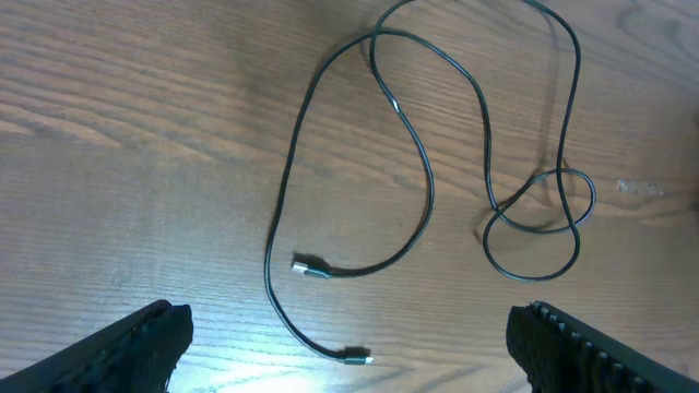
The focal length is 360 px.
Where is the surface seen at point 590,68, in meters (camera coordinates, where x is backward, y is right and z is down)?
(-0.439, 0.298, -0.161)

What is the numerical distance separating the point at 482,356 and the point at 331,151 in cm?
27.5

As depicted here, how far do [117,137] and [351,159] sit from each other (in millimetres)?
201

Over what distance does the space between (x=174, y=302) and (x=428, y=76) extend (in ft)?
1.068

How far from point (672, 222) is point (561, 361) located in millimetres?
551

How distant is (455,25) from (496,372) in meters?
0.384

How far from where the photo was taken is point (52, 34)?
0.913 feet

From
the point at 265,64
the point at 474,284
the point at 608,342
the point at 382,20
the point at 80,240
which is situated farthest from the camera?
the point at 474,284

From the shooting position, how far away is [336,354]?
1.107ft

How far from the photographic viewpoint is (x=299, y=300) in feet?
1.076

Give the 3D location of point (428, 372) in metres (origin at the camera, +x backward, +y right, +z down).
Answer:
(-0.365, 0.079, 0.182)

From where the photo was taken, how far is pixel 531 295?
1.327 feet

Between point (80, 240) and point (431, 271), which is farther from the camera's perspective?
point (431, 271)

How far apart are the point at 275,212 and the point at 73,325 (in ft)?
0.591

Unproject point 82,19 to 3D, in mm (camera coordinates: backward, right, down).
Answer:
(-284, -219, -144)

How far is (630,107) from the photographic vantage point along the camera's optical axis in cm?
45.8

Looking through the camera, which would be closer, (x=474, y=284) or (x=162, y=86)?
(x=162, y=86)

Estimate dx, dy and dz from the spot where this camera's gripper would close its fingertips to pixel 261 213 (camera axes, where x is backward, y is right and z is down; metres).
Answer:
(-0.225, -0.081, -0.019)

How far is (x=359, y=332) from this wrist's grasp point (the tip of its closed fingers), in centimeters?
26.7

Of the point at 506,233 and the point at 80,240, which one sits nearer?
the point at 80,240

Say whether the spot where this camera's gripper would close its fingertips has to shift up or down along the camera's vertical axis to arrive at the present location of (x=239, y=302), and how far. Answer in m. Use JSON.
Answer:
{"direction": "down", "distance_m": 0.060}

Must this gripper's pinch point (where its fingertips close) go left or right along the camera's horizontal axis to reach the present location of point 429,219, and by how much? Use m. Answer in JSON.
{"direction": "right", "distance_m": 0.081}

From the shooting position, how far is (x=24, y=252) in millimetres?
269

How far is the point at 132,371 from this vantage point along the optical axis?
77mm

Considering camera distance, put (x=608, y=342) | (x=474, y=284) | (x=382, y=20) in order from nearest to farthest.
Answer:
(x=608, y=342)
(x=382, y=20)
(x=474, y=284)

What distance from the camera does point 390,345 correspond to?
35.3 cm

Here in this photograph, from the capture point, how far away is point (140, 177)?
0.293m
